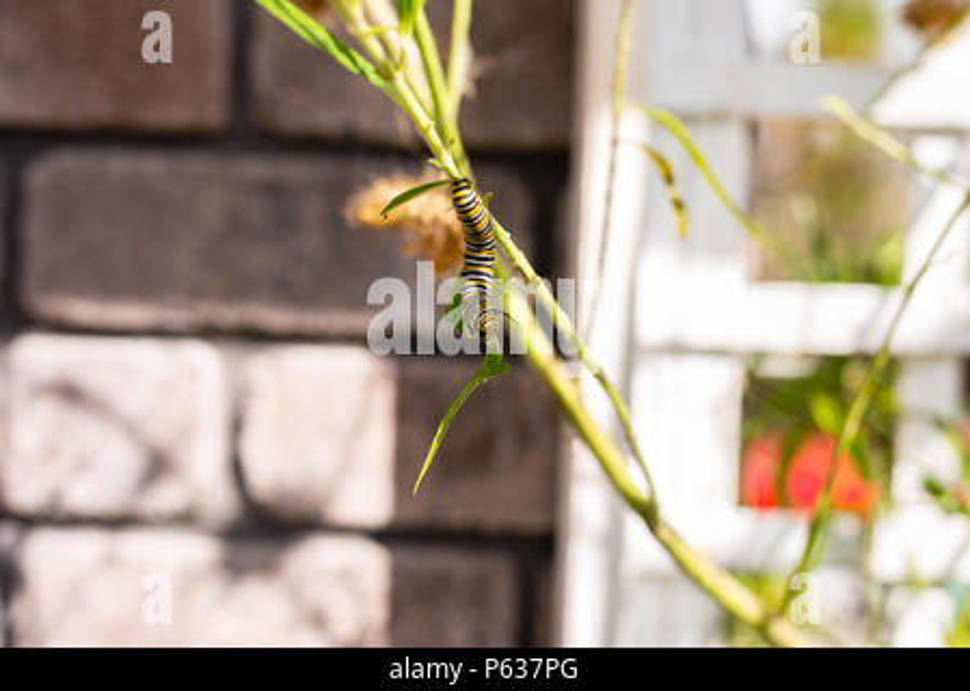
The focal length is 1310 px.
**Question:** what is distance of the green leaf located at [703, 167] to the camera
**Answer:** About 0.400 metres

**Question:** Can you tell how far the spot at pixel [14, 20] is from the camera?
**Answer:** About 0.531 metres

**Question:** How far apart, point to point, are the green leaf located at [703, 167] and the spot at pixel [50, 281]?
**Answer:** About 0.284 metres

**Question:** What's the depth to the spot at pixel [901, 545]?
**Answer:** About 0.543 metres

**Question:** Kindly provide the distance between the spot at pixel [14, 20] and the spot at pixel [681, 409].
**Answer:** About 0.311 metres

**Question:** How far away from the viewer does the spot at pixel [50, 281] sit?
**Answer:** About 0.541 metres

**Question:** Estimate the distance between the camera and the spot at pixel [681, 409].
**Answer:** About 0.523 metres

